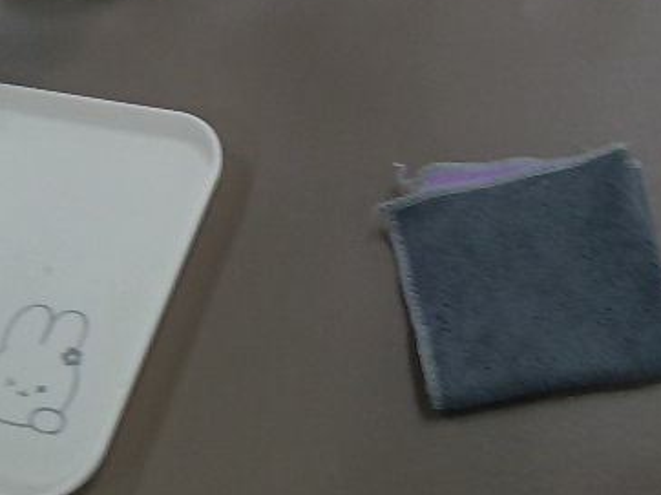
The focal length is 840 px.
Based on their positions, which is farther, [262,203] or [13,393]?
[262,203]

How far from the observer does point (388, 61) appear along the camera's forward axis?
1.605 ft

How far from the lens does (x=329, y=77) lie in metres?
0.49

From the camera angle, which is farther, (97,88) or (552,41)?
(97,88)

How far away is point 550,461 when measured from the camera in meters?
0.37

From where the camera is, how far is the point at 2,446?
41.0cm

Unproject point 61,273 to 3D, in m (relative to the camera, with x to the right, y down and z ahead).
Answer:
(-0.141, 0.014, 0.452)

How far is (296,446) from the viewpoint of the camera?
38.9 centimetres

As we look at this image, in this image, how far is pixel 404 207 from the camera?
1.404ft

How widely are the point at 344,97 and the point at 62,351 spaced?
0.20 m

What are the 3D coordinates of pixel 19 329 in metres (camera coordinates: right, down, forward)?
(-0.158, 0.042, 0.439)

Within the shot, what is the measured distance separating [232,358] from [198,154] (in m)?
0.12

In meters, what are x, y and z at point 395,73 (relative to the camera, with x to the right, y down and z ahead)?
(0.037, -0.098, 0.484)

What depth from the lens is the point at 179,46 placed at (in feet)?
1.70

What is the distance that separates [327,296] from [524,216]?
106 millimetres

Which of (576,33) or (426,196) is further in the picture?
(576,33)

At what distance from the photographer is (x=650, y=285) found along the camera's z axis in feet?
1.27

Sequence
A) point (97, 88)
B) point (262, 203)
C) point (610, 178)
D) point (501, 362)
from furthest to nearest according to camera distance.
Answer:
point (97, 88) > point (262, 203) > point (610, 178) > point (501, 362)

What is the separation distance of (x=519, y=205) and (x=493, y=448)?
0.12m

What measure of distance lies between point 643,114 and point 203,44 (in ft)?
0.84

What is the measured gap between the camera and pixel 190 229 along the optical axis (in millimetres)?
447

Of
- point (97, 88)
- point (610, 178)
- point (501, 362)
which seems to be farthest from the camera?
point (97, 88)

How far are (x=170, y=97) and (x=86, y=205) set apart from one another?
8.1cm
